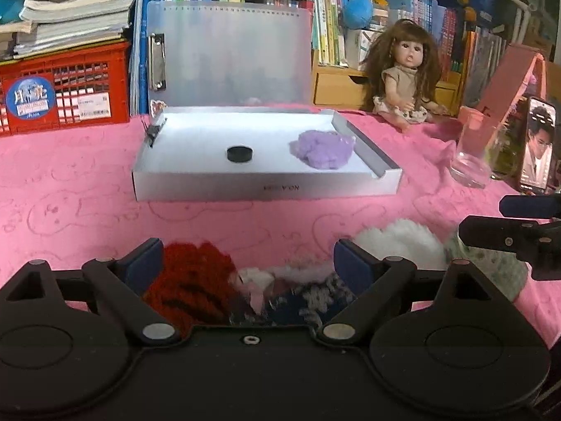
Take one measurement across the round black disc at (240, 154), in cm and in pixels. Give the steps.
Actual size ~ 3.3 cm
Endpoints: (227, 154), (252, 154)
Size in the image = 252 - 227 = 25 px
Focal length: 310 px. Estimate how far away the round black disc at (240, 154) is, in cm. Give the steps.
Distance = focal length * actual size / size in the image = 310 * 3.3 / 25 = 40.9 cm
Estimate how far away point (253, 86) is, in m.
0.59
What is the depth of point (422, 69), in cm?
59.0
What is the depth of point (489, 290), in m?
0.06
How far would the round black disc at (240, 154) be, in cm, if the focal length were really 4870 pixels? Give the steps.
Distance = focal length * actual size / size in the image = 4870 * 3.3 / 25 = 642.8 cm
